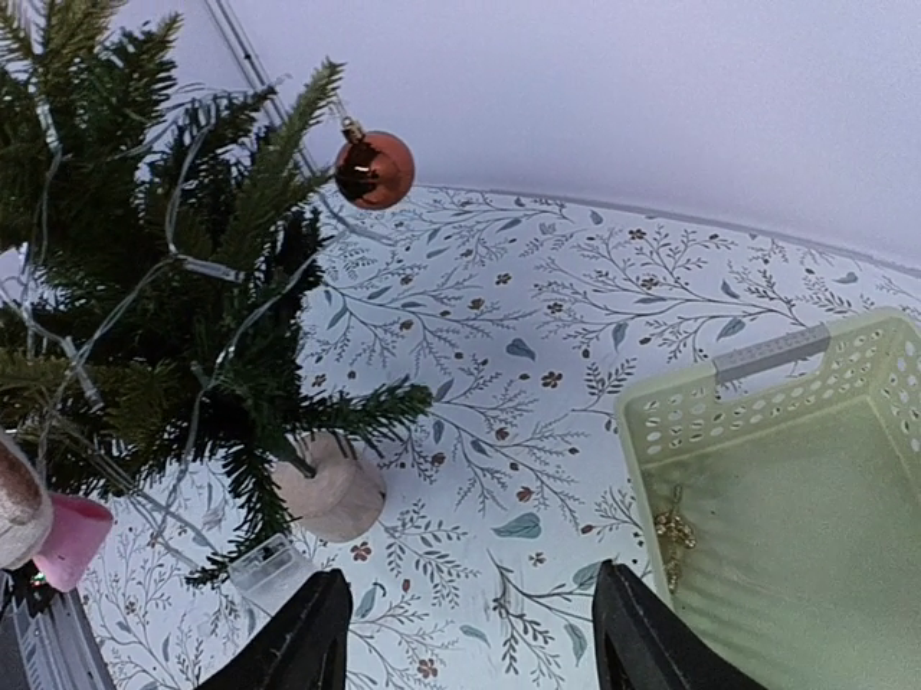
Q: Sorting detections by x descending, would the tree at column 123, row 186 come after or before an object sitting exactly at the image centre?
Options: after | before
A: after
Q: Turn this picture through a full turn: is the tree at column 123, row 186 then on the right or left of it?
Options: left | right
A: left
